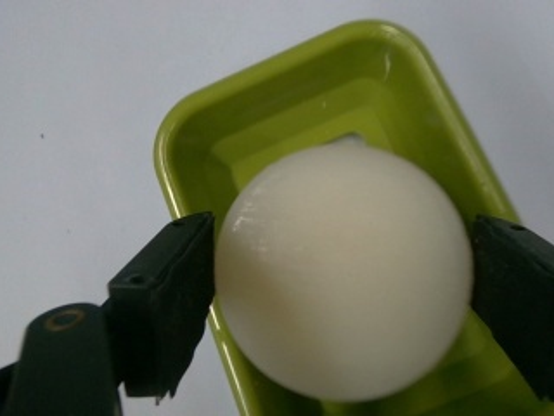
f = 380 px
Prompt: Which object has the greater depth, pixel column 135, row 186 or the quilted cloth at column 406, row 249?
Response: not in the image

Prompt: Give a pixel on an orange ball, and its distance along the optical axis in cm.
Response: not in the image

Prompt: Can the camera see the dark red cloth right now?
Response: nope

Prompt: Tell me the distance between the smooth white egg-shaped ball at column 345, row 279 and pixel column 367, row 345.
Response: 1.3 cm

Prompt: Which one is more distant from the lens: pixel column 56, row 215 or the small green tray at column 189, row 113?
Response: pixel column 56, row 215

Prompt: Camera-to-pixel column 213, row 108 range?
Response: 12.5 cm

